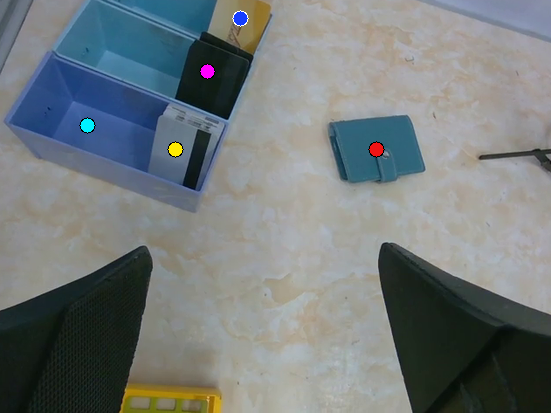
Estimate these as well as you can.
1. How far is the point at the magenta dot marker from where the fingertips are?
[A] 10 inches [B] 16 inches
A
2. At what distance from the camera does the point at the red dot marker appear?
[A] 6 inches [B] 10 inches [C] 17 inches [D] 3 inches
C
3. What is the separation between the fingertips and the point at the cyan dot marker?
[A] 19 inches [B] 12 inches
B
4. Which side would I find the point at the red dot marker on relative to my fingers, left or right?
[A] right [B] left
A
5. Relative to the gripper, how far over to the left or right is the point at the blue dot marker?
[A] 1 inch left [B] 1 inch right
A
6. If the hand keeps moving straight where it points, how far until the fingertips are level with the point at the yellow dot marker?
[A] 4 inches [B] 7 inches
B
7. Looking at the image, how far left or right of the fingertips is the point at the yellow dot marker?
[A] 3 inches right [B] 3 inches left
B
